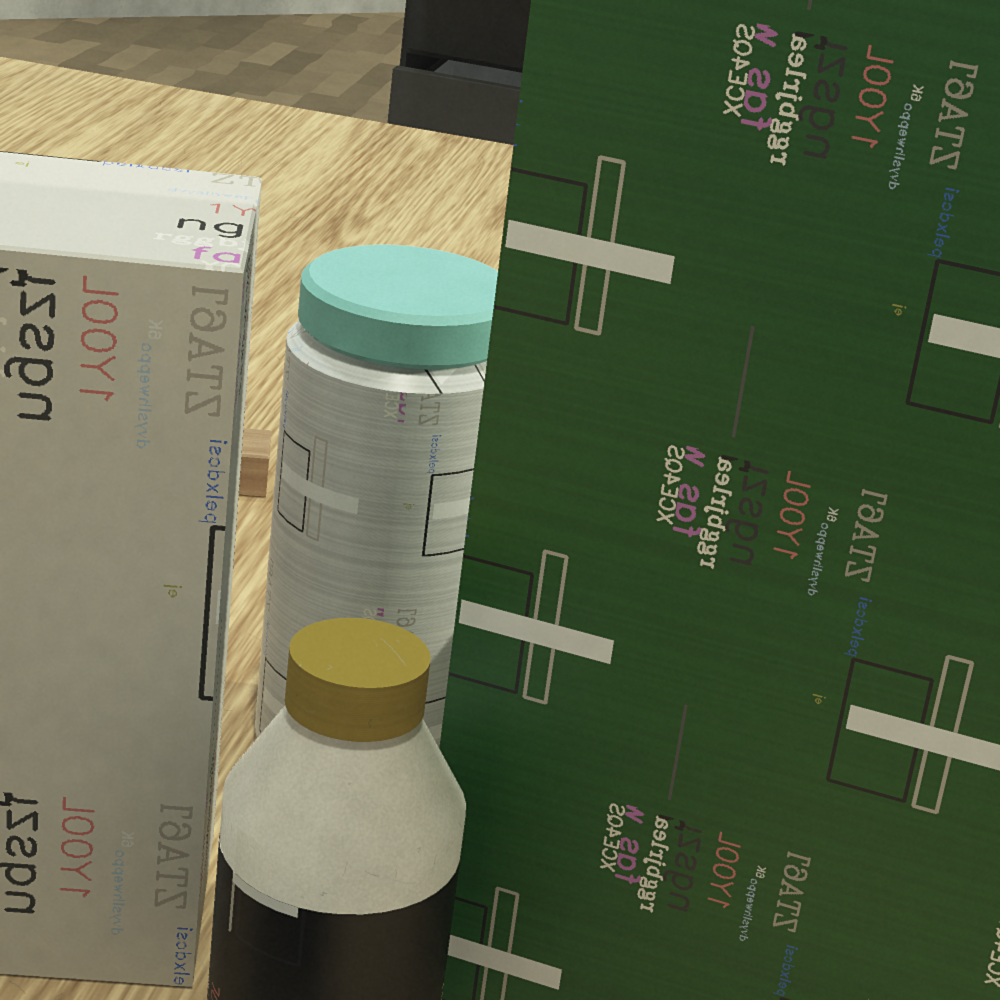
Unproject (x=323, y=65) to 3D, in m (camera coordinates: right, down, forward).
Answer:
(-0.305, -0.750, 3.787)

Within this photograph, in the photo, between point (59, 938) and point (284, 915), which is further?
point (59, 938)

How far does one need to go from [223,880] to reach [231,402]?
0.104 m

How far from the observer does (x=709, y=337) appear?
17.70 inches

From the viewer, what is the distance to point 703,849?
0.495m

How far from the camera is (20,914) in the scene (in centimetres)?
53.2

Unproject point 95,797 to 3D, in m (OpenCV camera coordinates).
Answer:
(-0.096, 0.070, 0.519)

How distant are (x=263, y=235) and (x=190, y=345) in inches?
23.97

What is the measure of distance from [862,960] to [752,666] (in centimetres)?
7.5

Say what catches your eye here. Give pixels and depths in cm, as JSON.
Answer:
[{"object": "jar", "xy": [376, 452], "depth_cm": 57.9}]

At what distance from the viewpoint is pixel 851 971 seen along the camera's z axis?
0.494 m

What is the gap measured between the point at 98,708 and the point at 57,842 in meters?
0.039

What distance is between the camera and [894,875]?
481mm

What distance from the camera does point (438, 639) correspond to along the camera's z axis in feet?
1.997

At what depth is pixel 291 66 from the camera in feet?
12.322

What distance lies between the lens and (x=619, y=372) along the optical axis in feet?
1.506

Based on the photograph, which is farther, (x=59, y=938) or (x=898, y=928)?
(x=59, y=938)
